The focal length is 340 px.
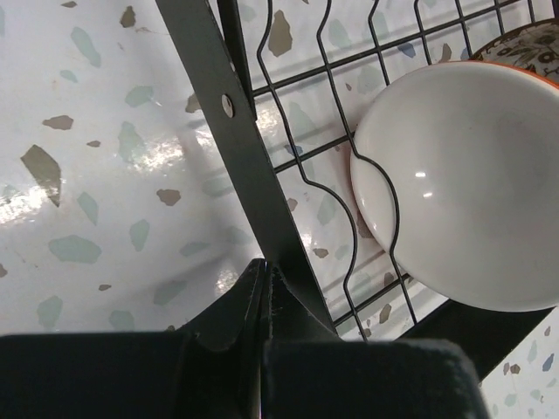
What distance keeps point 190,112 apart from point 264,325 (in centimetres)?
12.7

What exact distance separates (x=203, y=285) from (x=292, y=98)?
114 millimetres

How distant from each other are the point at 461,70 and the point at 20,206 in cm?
20.0

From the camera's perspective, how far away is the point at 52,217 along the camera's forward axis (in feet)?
0.491

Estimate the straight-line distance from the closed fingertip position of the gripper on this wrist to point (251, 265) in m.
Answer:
0.015

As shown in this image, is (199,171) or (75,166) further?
(199,171)

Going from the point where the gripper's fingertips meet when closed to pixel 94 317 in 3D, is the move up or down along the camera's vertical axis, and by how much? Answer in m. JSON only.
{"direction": "down", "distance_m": 0.025}

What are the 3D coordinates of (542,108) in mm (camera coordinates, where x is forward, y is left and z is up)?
(138, -105, 42)

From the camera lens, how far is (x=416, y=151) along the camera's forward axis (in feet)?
0.645

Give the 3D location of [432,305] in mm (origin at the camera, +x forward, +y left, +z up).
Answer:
(247, -108, -68)

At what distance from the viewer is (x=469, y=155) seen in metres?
0.183

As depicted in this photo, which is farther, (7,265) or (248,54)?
(248,54)

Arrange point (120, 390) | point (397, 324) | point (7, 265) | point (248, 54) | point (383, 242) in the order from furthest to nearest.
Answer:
point (397, 324) → point (383, 242) → point (248, 54) → point (7, 265) → point (120, 390)

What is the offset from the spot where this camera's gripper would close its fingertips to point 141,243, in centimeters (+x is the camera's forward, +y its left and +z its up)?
(1.7, 6.2, 0.9)

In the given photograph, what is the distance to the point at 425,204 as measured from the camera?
20.5 cm

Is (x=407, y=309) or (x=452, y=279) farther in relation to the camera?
(x=407, y=309)

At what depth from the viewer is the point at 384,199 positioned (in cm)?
20.9

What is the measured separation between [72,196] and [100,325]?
6.1 centimetres

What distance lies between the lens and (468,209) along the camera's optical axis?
193 mm

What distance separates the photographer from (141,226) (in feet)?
0.540

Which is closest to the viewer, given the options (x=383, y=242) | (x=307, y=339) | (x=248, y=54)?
(x=307, y=339)

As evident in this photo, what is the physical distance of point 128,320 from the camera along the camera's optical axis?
165 millimetres

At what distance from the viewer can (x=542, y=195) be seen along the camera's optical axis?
0.539ft

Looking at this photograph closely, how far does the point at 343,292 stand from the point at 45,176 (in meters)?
0.170

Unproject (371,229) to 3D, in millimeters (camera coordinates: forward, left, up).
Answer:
(212, -54, -10)

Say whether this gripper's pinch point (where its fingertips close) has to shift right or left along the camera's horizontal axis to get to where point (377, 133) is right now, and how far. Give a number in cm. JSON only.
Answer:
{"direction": "right", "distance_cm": 6.1}

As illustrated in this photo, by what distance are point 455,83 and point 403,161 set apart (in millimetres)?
56
